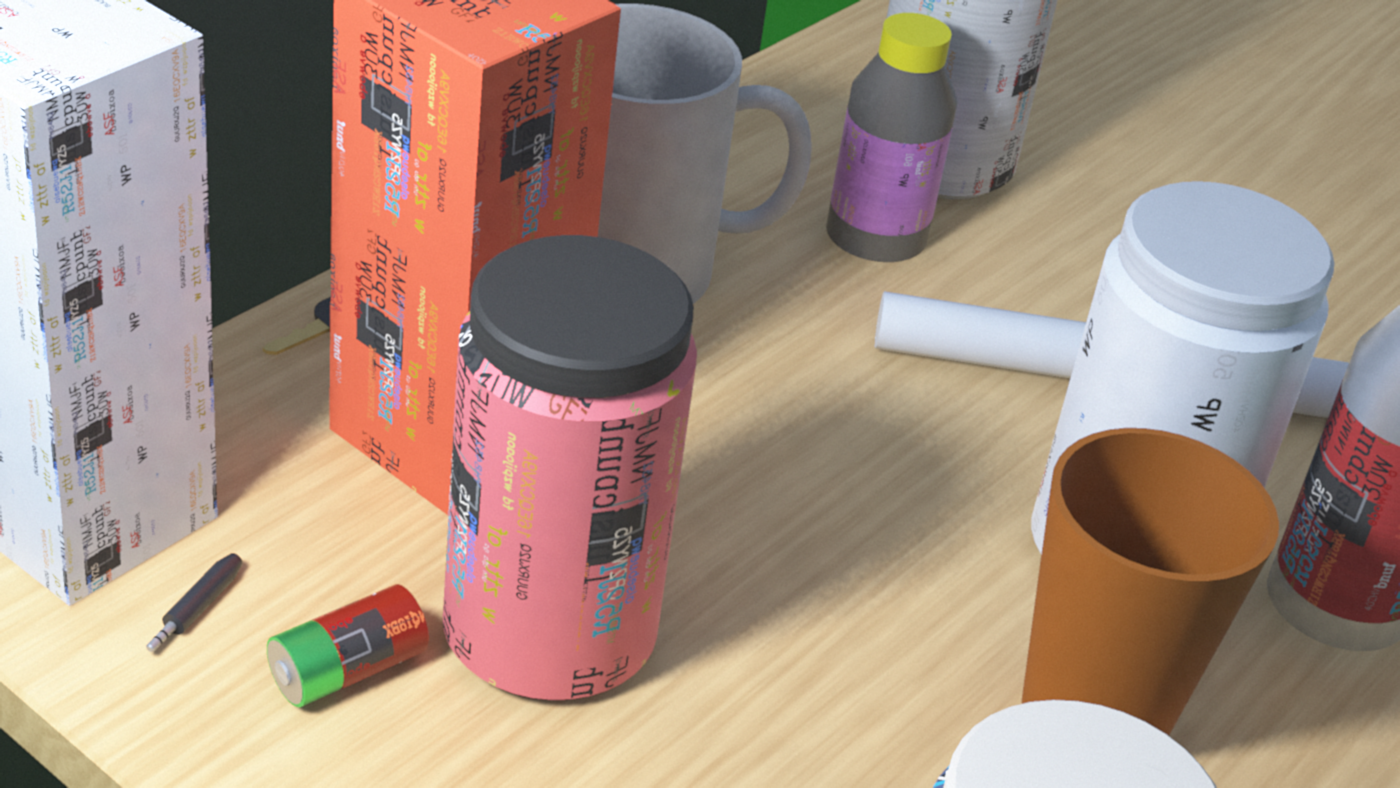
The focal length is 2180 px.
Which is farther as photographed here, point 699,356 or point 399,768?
point 699,356

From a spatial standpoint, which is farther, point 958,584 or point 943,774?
point 958,584

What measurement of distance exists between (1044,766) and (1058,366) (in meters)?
0.339

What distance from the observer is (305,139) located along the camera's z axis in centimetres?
137.1

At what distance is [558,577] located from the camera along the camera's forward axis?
0.720 metres

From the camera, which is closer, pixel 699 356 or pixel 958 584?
pixel 958 584

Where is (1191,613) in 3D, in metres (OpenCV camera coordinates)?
(0.160, 0.071, 0.709)

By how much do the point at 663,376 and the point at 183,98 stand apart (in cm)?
17.7

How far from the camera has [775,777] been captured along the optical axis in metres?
0.749

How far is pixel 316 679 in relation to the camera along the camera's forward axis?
0.736 m

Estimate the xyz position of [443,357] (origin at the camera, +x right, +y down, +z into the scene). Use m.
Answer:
(-0.093, -0.013, 0.789)

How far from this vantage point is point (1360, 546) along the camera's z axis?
80.2 centimetres

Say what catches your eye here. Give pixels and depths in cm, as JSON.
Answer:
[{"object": "box", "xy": [448, 193], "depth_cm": 74.7}, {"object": "battery", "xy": [347, 645], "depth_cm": 74.2}]

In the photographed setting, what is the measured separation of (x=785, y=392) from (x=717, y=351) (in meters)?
0.037

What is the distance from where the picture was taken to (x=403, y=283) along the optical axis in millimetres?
787

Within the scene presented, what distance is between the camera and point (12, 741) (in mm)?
1436

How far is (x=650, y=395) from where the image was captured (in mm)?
688

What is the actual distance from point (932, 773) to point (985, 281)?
305 millimetres
